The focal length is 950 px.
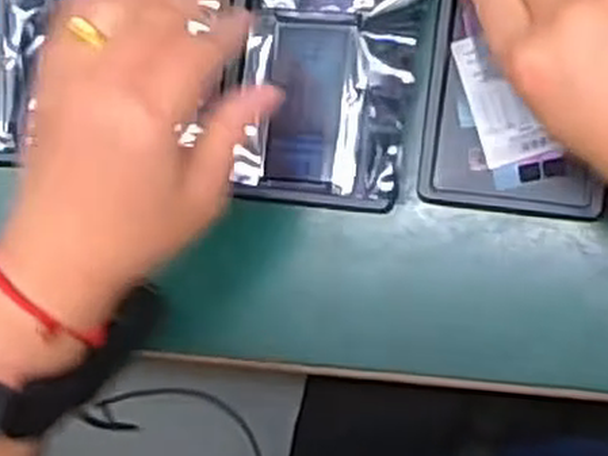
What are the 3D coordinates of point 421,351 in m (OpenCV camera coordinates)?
(0.065, 0.067, 0.511)

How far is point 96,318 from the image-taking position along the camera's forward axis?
0.392m

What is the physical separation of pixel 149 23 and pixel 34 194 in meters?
0.082

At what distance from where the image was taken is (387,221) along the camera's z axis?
1.627 ft

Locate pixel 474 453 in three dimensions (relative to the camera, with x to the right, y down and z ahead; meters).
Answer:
(0.098, 0.130, 0.535)

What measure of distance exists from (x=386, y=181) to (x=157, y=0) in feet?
0.497

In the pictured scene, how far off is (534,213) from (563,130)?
11.0 cm

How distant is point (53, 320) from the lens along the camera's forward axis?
38.2 centimetres

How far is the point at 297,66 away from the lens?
501 mm

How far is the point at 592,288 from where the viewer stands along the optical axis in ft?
1.540

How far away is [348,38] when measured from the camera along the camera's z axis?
494 millimetres

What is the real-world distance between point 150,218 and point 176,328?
166 millimetres

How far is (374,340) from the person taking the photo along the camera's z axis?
51.9 centimetres

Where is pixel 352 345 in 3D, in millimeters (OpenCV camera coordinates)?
(28, 66, 524)

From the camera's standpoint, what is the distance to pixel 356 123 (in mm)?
490

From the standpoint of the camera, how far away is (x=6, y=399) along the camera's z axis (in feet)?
1.277

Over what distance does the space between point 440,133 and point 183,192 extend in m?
0.158
